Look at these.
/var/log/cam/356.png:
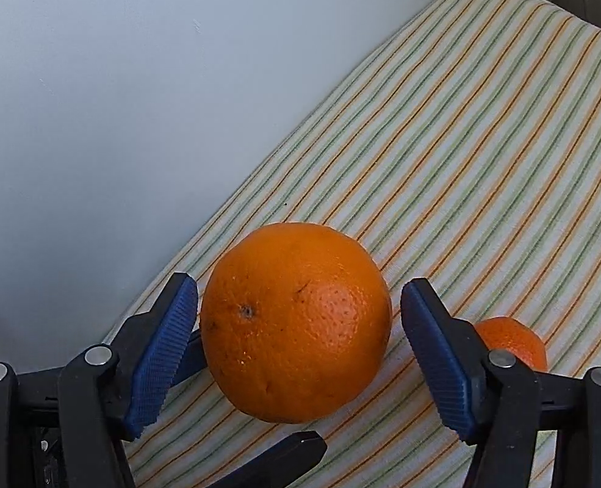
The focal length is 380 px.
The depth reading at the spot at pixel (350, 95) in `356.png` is 16.3 cm.
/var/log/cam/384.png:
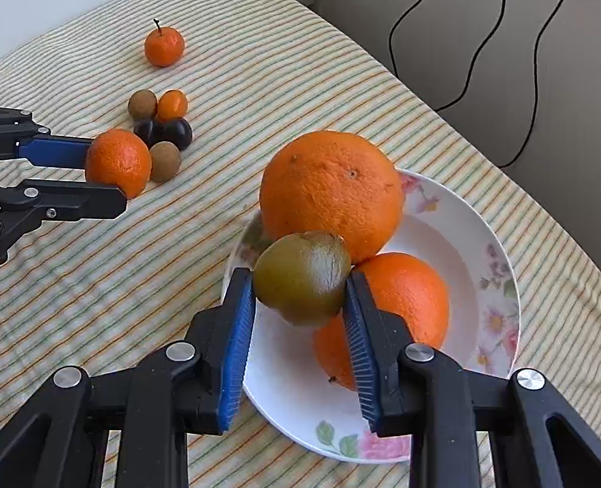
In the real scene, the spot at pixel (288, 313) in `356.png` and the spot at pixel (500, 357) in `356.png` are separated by 5.8 cm, point to point.
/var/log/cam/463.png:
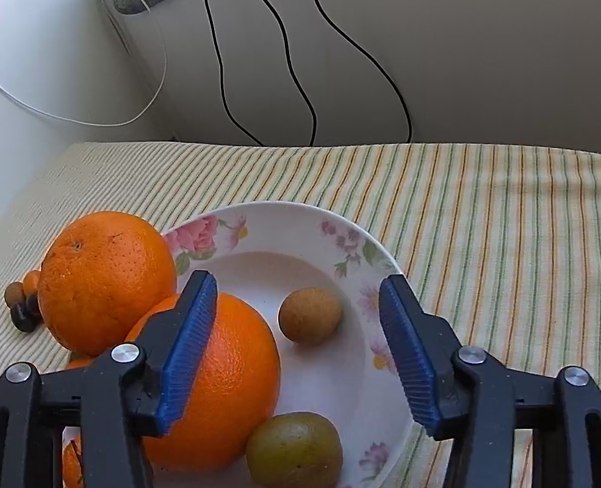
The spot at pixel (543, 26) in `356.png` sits 12.6 cm from the camera.
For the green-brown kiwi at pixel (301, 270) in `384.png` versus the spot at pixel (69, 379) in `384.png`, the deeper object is the green-brown kiwi at pixel (301, 270) in `384.png`.
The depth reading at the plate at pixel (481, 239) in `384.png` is 22.7 cm.
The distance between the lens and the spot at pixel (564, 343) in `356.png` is 9.7 cm.
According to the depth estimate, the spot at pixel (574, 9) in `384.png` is 24.9 cm from the camera.
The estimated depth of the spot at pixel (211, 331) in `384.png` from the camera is 9.1 cm.
